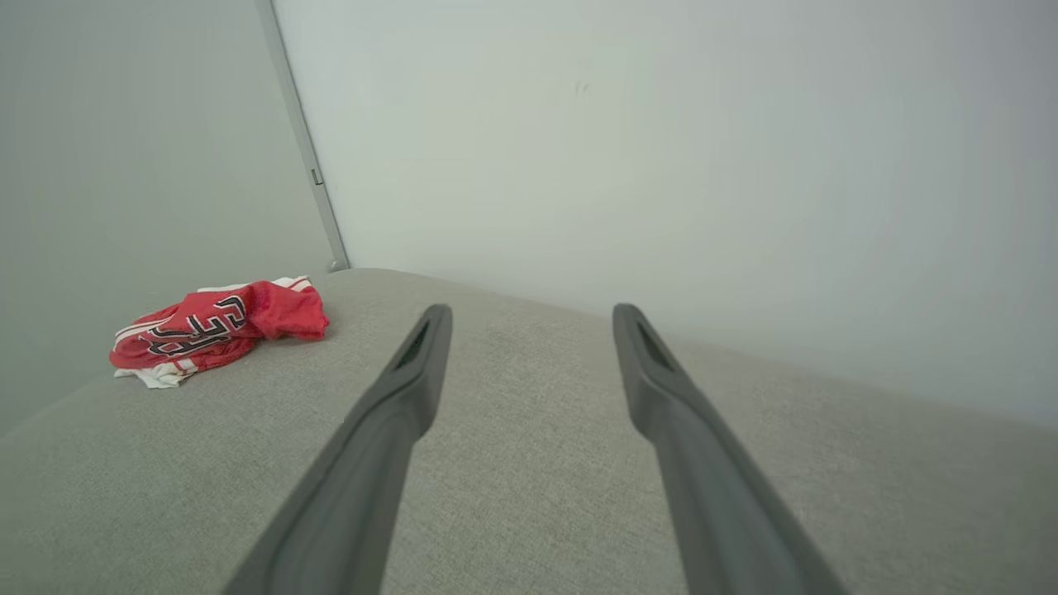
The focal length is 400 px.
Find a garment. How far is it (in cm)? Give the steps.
Position in the image: (196, 335)
Endpoints: (111, 362), (318, 295)
Span in pixels = sqrt((318 - 111)**2 + (362 - 295)**2) = 218 px
Actual span ~ 23.0 cm
Depth = focal length * actual span / span in pixels = 400 * 23.0 / 218 = 42.2 cm
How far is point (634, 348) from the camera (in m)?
0.088
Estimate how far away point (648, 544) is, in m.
0.233
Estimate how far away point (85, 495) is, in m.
0.294
